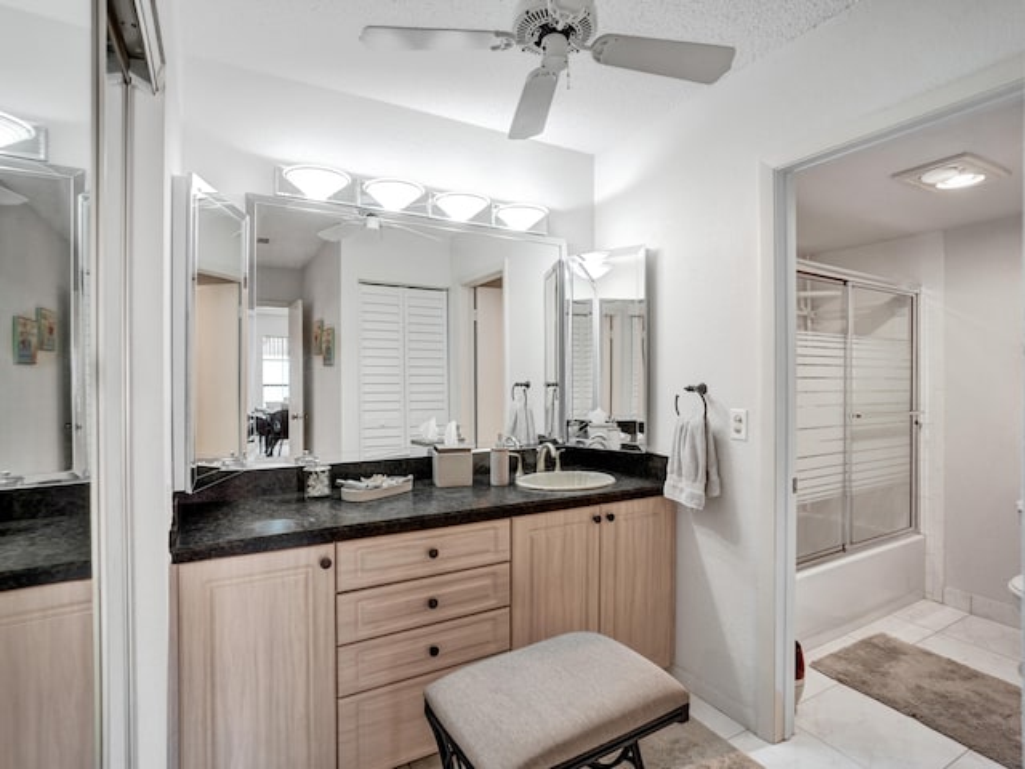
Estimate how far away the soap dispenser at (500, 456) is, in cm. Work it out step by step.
Endpoints: (499, 433), (499, 486)
True size ≈ 22.4 cm
Size in the image = 486 - 433 = 53 px
Focal length ≈ 540 px
Distance from the camera = focal length * true size / size in the image = 540 * 22.4 / 53 = 228.2 cm
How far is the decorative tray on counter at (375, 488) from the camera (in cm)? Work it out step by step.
Endpoints: (339, 492), (413, 483)
True size ≈ 27.5 cm
Size in the image = sqrt((413 - 339)^2 + (492 - 483)^2) = 75 px
Distance from the camera = focal length * true size / size in the image = 540 * 27.5 / 75 = 198.0 cm
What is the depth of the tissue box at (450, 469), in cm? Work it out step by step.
Endpoints: (452, 446), (452, 488)
True size ≈ 17.0 cm
Size in the image = 488 - 446 = 42 px
Distance from the camera = focal length * true size / size in the image = 540 * 17.0 / 42 = 218.6 cm
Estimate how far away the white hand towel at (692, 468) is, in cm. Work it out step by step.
Endpoints: (693, 415), (693, 509)
True size ≈ 36.4 cm
Size in the image = 509 - 415 = 94 px
Distance from the camera = focal length * true size / size in the image = 540 * 36.4 / 94 = 209.1 cm
